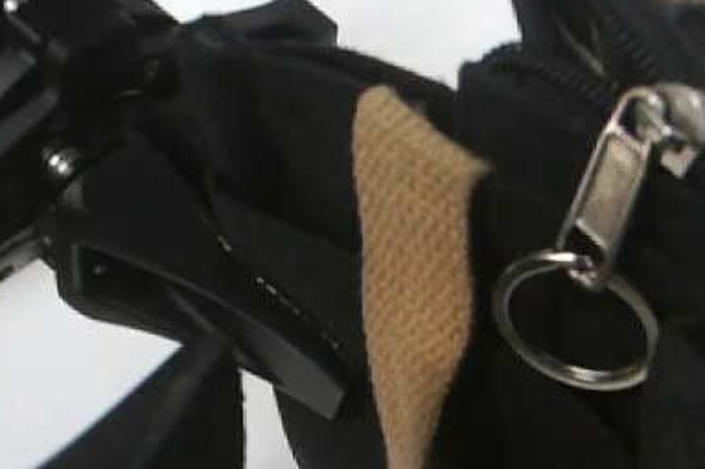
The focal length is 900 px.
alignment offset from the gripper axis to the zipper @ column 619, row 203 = Right: 2.0 centimeters / up: 3.0 centimeters.
